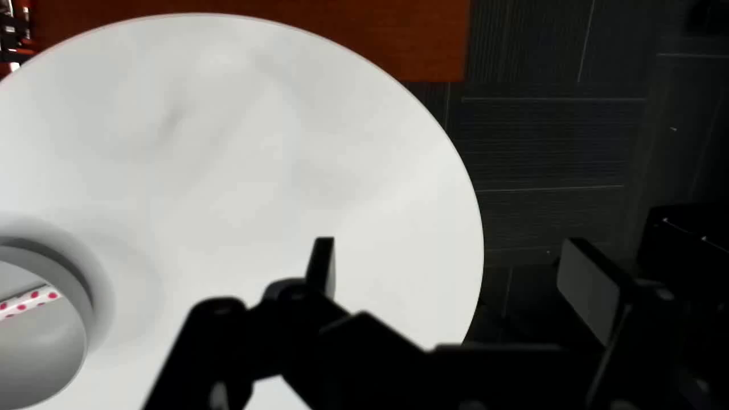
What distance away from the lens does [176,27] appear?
0.375 metres

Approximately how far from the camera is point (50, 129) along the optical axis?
1.259 ft

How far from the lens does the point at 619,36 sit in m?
1.582

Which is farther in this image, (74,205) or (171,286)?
(171,286)

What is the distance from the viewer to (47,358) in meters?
0.443

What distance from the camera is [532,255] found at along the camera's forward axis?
6.007 feet

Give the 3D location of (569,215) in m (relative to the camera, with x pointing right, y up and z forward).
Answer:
(0.866, -0.037, 1.799)

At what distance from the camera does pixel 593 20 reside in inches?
60.76

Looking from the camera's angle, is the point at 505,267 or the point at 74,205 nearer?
the point at 74,205

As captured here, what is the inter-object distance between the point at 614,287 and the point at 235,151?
37.4cm

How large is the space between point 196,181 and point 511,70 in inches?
55.18

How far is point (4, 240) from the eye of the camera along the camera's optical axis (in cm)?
41.2

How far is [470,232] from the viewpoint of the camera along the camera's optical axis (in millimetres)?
522

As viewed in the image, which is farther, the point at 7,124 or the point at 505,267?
the point at 505,267

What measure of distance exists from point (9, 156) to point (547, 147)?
5.477 feet

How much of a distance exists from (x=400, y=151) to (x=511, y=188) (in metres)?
1.352

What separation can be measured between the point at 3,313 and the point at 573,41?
175.6 cm

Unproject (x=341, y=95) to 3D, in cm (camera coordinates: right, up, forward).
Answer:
(-2.7, 11.4, 42.7)

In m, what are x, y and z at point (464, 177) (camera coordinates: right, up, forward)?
(0.114, 0.034, 0.494)

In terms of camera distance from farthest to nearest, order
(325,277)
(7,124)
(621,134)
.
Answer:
(621,134) → (7,124) → (325,277)

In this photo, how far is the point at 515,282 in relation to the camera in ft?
6.118

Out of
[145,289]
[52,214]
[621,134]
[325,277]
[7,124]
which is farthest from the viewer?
[621,134]

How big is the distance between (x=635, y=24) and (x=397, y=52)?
152.5 centimetres
